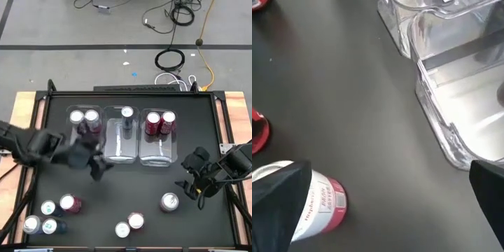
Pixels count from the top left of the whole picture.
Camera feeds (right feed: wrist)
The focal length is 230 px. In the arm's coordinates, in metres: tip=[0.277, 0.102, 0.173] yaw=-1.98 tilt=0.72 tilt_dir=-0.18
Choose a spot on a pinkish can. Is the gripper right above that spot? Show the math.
Pinkish can: at (314, 200)
Spot straight below the gripper: (406, 191)
Offset right in the picture ≈ -0.069 m
Offset up in the picture ≈ -0.014 m
Picture right, in the arm's axes = (cos(yaw), sin(yaw)) = (cos(-1.98), sin(-1.98)) = (-0.398, -0.917)
Picture up, in the arm's axes = (-sin(yaw), cos(yaw)) = (0.917, -0.398)
Move = offset right × picture right + offset up × picture up = -0.069 × (-0.398, -0.917) + (-0.014) × (0.917, -0.398) = (0.015, 0.069) m
New position = tip + move = (0.277, 0.102) + (0.015, 0.069) = (0.292, 0.171) m
Length of the move = √(0.015² + 0.069²) = 0.071 m
Lined up (within 0.02 m)? 0.071 ≥ 0.02, so no
